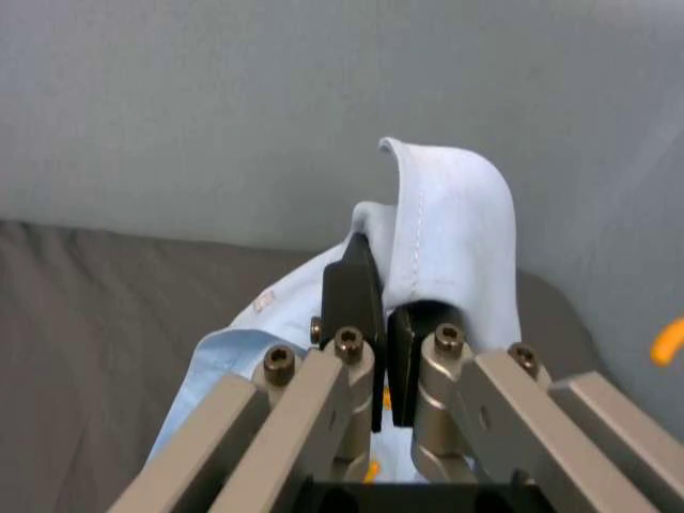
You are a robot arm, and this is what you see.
* **farther from lens, point (x=331, y=346) or the light blue shirt at pixel (x=450, y=224):** light blue shirt at pixel (x=450, y=224)
* **point (x=526, y=432) distance from viewpoint (centimetres):** 6.6
* **Euclidean distance point (x=486, y=321) to the light blue shirt at pixel (x=450, y=224) (centimetres):** 2.9
* **camera-to-point (x=160, y=142) distance (centimetres):** 45.4
* **point (x=419, y=193)/point (x=177, y=261) closer to camera:** point (x=419, y=193)
* **camera-to-point (x=207, y=261) distance (centimetres):** 50.8
* **range point (x=207, y=261) to point (x=526, y=432) (centimetres):** 49.8
* **range to point (x=486, y=321) (centimetres):** 12.2
